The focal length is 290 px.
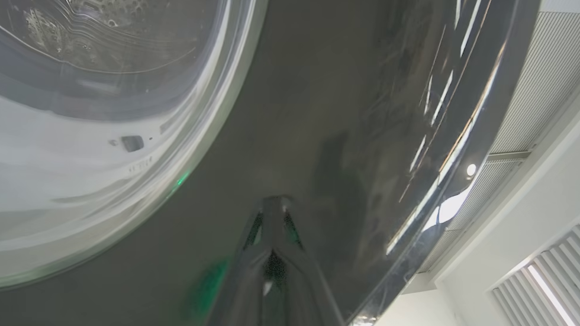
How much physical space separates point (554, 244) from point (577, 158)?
0.590 metres

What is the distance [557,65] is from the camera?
155.2 cm

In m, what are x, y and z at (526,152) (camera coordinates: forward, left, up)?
(2.001, -1.617, 0.073)

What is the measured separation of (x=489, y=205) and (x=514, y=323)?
35.35 inches

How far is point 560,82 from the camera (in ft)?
5.353

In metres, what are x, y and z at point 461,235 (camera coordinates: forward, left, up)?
(2.574, -1.529, -0.643)

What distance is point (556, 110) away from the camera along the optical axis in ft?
5.842

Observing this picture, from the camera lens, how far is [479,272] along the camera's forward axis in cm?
239.8

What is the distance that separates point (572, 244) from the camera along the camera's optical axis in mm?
1833

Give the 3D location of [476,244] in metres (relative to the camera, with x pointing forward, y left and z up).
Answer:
(2.451, -1.586, -0.689)

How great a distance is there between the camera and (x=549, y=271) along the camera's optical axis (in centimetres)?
193.3

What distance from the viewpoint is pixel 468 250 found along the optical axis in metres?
2.519

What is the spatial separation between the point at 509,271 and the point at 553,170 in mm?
806

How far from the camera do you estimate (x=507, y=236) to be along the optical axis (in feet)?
7.238

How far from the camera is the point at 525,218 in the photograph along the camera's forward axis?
2.088 m
